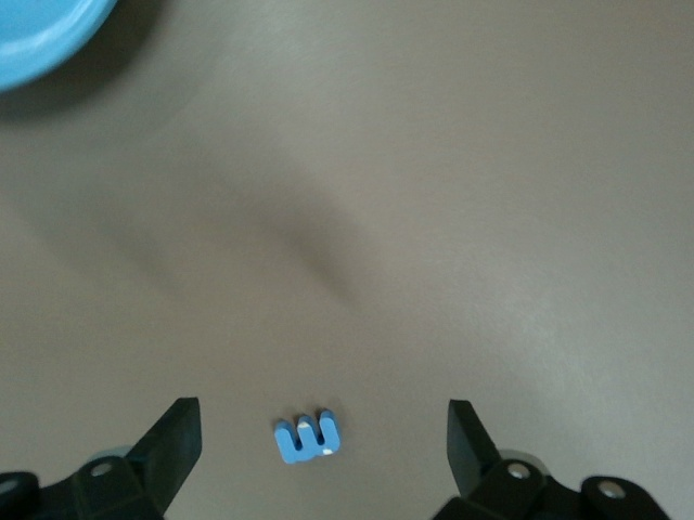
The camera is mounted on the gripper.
In the picture, is moving to the blue plate @ 41,31 from the centre a move away from or towards the right edge?
Answer:
away from
If this image were projected onto a see-through screen, is the blue plate @ 41,31 on the right or left for viewers behind the screen?
Answer:
right
